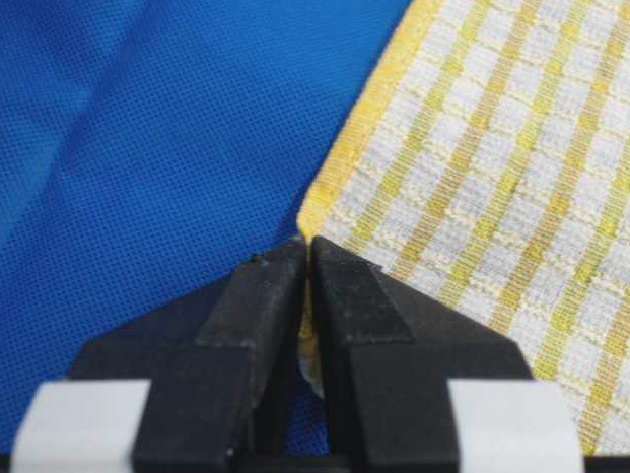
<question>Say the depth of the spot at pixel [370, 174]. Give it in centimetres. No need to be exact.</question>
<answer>17 cm</answer>
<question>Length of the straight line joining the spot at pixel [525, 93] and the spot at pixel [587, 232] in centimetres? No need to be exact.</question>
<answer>4 cm</answer>
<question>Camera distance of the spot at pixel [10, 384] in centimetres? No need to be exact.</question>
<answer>14 cm</answer>
